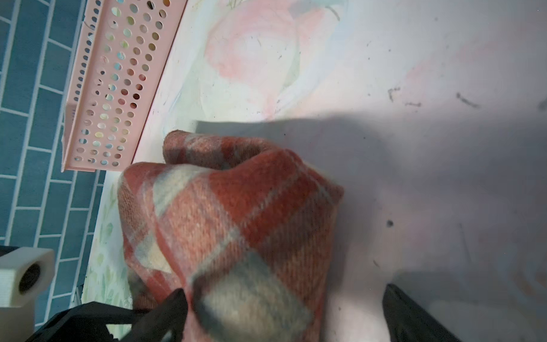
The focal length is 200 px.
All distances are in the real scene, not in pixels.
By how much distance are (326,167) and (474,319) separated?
0.088 metres

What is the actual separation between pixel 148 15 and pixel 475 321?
1.363ft

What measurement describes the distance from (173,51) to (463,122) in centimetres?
36.1

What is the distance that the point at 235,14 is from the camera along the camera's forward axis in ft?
0.720

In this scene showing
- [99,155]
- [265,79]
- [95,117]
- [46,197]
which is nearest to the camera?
[265,79]

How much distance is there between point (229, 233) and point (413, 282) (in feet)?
0.278

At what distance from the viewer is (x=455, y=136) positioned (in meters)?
0.087

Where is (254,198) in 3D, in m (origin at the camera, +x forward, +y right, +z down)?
(0.086, -0.008, 0.011)

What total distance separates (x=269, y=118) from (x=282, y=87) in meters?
0.024

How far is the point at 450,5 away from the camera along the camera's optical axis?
0.096 m

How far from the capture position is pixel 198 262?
3.60 inches

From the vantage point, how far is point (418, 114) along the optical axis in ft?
0.318

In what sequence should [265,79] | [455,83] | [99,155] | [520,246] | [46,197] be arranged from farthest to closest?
1. [46,197]
2. [99,155]
3. [265,79]
4. [455,83]
5. [520,246]

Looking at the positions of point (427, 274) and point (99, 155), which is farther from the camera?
point (99, 155)

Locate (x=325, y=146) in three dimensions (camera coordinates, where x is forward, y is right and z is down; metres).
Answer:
(0.128, 0.033, -0.014)

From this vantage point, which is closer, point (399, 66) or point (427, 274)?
point (427, 274)

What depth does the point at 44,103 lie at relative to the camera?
46.8 centimetres

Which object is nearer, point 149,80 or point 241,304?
point 241,304

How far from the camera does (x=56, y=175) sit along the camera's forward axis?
49.7 centimetres

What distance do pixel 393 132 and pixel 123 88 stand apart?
0.367 metres

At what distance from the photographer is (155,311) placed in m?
0.078

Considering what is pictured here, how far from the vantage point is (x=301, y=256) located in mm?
84

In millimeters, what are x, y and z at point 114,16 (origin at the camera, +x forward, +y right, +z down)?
(273, -199, -181)
